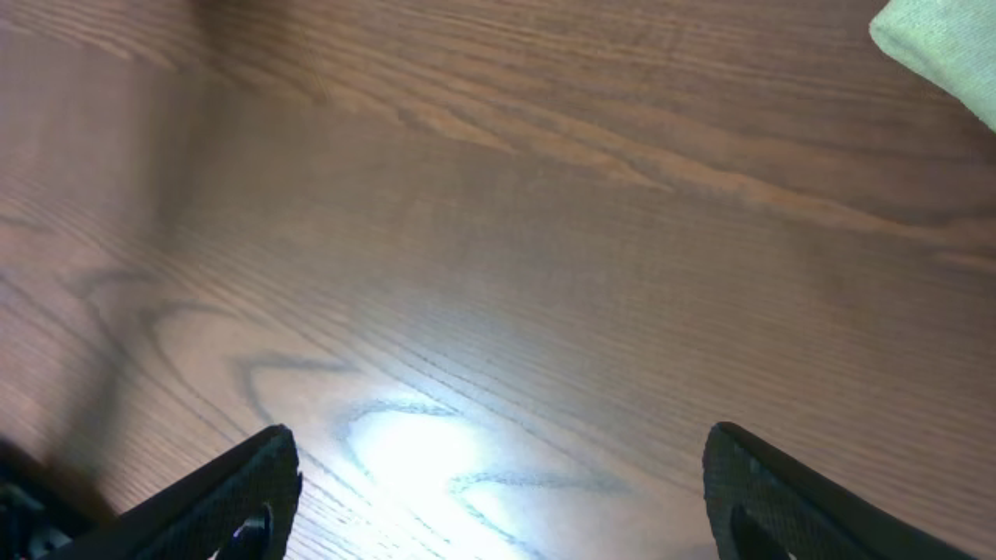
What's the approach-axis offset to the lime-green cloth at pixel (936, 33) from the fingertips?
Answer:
22.1 cm ahead.
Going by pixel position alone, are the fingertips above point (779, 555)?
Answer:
Yes.
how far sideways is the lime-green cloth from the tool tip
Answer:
About 23.0 cm to the right, I think.
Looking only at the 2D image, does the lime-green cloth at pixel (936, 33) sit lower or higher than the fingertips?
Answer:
In the 2D image, the lime-green cloth at pixel (936, 33) appears higher than the fingertips.
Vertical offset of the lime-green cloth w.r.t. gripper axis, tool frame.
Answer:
The lime-green cloth is 7.8 cm up.
